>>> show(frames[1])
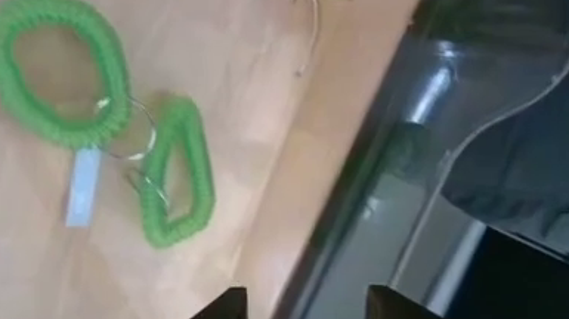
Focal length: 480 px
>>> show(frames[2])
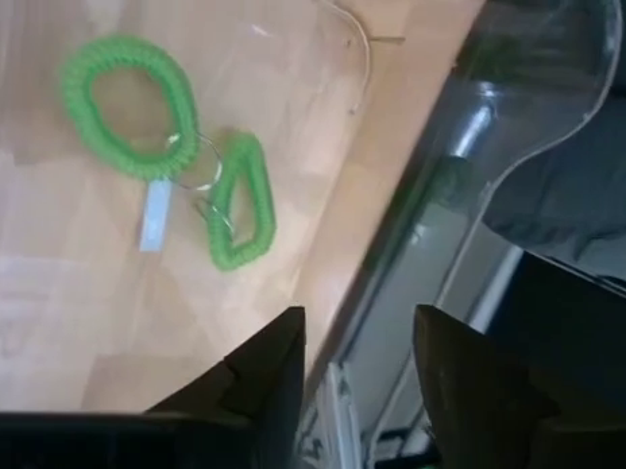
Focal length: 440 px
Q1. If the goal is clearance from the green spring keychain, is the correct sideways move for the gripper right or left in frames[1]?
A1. Right

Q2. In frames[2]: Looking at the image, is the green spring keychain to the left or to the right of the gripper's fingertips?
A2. Left

